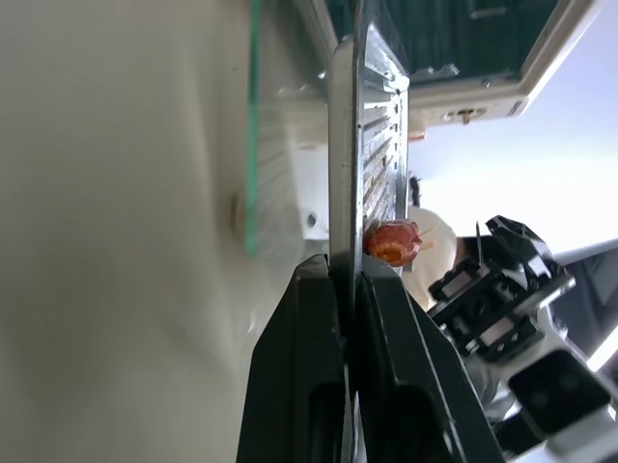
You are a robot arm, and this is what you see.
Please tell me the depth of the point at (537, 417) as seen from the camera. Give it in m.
~0.206m.

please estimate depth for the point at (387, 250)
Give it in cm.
~13.1cm.

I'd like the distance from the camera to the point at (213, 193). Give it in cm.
~15.9cm.

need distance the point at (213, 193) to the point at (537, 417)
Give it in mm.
~208mm.

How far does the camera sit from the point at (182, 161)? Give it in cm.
~14.3cm.

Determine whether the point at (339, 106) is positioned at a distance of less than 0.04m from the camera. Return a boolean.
False

